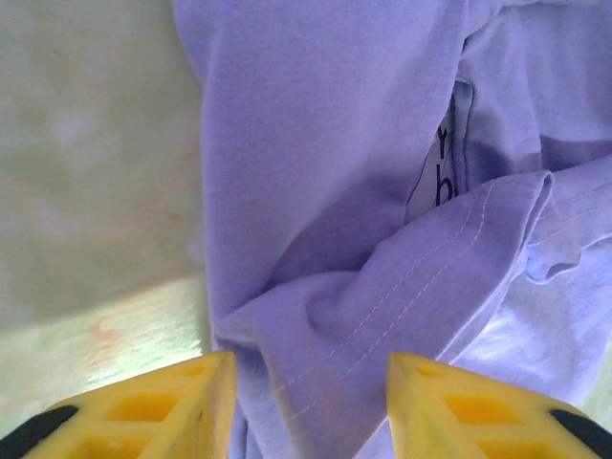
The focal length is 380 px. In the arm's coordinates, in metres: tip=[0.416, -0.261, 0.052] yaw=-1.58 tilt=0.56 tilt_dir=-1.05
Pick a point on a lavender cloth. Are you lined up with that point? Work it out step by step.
Lavender cloth: at (328, 95)
Where the gripper would land: (296, 333)
Error right in the image ~ 0.016 m
Error up in the image ~ 0.064 m
Image right, in the arm's axes = (cos(yaw), sin(yaw)) = (cos(-1.58), sin(-1.58)) = (-0.009, -1.000)
Image up, in the arm's axes = (-sin(yaw), cos(yaw)) = (1.000, -0.009)
Move = error right * image right + error up * image up = 0.016 * (-0.009, -1.000) + 0.064 * (1.000, -0.009) = (0.064, -0.017) m
Target = tip + move = (0.416, -0.261) + (0.064, -0.017) = (0.480, -0.278) m
Distance to move = sqrt(0.064**2 + (-0.017)**2) = 0.066 m
Lined up (within 0.02 m)? 0.066 >= 0.02, so no
